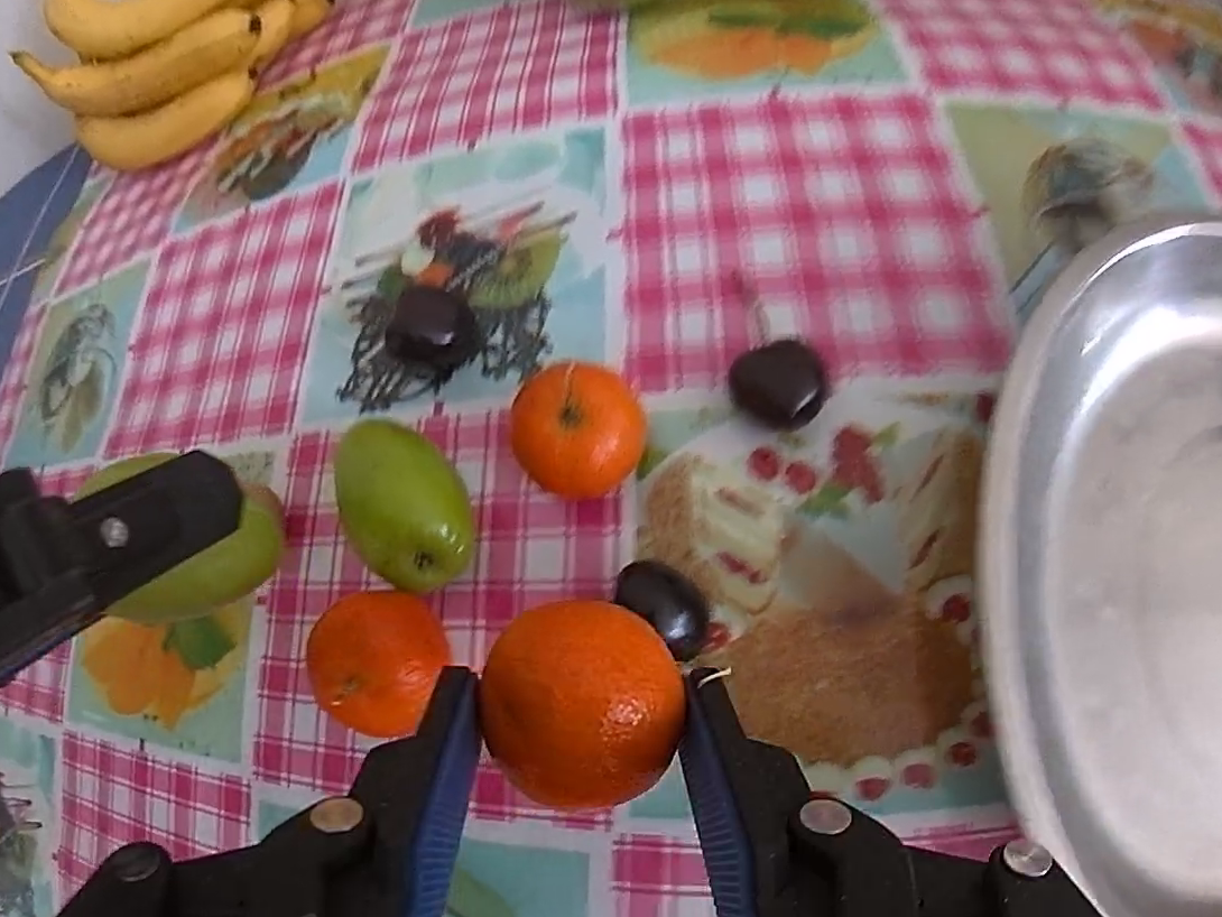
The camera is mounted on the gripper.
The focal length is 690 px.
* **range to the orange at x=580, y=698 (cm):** 10.3
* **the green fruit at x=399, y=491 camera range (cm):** 17.9
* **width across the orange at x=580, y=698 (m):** 0.034
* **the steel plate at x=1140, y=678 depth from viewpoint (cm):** 13.6
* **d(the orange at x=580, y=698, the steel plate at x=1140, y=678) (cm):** 15.9
